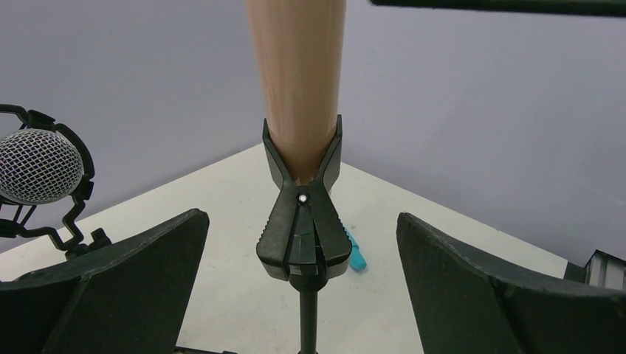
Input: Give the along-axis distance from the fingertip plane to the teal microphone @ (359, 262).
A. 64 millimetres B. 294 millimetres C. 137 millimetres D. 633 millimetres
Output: C
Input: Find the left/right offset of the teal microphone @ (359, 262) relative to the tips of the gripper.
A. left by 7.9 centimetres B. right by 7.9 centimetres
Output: B
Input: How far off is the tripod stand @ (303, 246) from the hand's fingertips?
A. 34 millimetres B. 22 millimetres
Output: B
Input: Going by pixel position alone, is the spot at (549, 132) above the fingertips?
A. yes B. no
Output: A
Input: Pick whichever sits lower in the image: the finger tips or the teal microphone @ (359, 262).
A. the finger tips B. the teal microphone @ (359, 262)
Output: B
